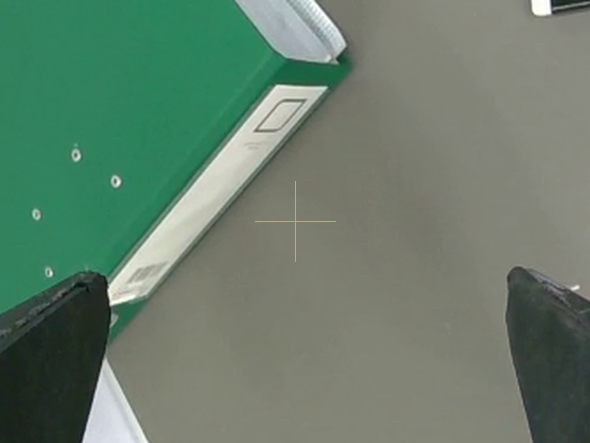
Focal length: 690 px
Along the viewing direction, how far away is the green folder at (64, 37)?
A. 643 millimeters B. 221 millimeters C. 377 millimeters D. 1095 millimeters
C
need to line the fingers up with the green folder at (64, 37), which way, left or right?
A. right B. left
B
